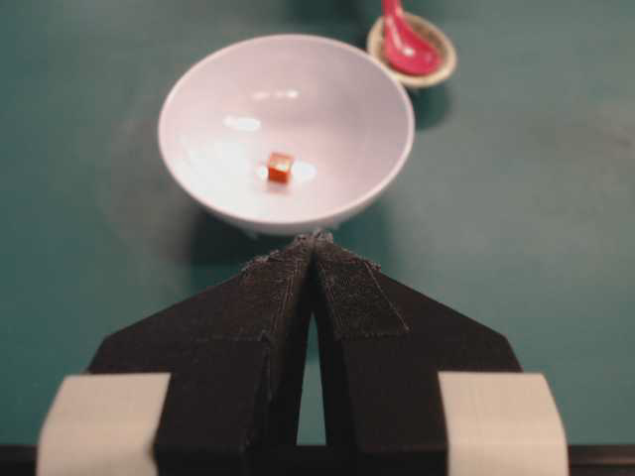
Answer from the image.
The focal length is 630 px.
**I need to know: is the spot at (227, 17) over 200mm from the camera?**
Yes

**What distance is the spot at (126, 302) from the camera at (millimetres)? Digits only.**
282

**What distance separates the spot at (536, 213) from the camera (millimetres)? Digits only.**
315

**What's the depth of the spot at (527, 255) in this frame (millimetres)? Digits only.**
297

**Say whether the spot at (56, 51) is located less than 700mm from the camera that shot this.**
Yes

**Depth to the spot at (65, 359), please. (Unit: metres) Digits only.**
0.263

